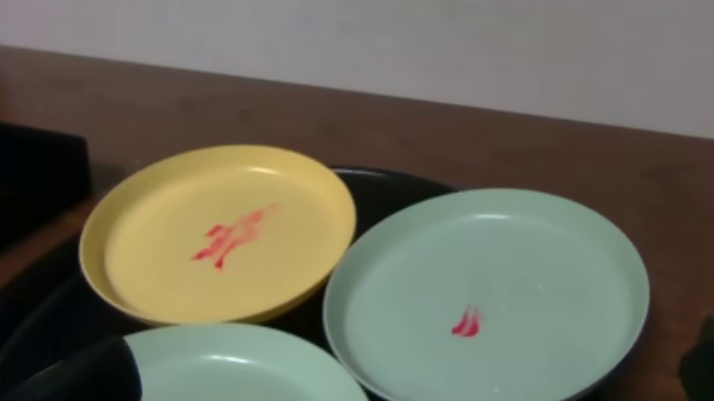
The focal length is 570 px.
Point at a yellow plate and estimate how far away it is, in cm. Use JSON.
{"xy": [216, 240], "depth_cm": 39.6}
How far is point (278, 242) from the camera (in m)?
0.39
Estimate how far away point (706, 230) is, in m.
0.42
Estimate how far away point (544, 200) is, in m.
0.39
